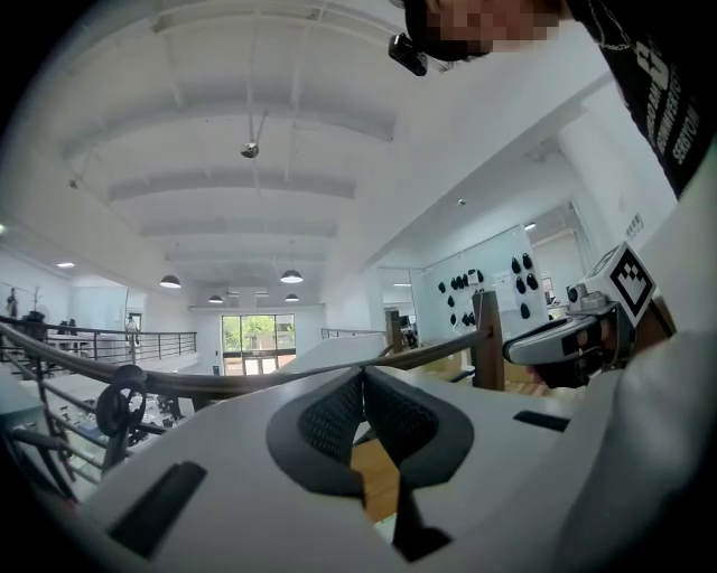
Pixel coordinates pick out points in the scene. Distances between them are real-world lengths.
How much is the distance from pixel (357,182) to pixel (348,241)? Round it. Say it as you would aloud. One hundred nineteen centimetres
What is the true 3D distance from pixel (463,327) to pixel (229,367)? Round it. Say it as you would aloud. Seven hundred sixty-three centimetres
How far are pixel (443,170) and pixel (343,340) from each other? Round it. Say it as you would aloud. Two hundred fifteen centimetres
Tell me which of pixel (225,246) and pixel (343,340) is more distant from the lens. Pixel (225,246)
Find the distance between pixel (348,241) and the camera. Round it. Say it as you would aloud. Three hundred fifty-two centimetres
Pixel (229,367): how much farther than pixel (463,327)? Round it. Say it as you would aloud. One hundred ninety centimetres
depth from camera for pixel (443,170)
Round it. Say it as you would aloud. One hundred twenty-five centimetres
